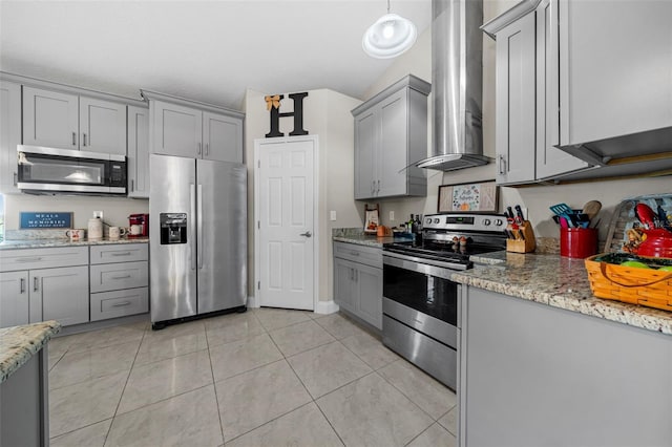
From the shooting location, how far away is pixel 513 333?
35.4 inches

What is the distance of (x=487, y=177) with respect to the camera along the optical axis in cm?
216

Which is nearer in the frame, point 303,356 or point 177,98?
point 303,356

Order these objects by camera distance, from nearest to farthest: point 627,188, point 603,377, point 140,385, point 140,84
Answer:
point 603,377
point 627,188
point 140,385
point 140,84

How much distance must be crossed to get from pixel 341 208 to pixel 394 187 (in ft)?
2.70

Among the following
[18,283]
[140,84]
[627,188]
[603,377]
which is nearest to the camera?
[603,377]

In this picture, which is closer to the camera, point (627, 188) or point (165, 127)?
point (627, 188)

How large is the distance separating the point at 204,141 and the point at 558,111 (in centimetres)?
342

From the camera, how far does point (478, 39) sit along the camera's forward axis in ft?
6.72

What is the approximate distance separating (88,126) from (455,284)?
4101mm

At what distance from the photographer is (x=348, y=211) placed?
3285 millimetres

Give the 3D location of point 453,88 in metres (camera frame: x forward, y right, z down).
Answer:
(2.04, 0.96, -1.10)

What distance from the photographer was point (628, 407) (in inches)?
26.6

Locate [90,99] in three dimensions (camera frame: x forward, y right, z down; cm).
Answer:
(286, -280, -142)

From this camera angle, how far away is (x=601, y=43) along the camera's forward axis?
2.57 ft

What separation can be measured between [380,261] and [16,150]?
12.7ft

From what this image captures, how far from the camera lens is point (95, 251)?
2641mm

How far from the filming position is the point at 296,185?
316cm

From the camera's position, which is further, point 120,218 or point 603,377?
point 120,218

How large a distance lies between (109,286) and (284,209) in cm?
204

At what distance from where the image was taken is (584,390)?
75 centimetres

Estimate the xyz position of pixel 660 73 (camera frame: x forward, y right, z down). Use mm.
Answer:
(696, 904, -416)

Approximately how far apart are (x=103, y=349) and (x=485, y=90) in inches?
160
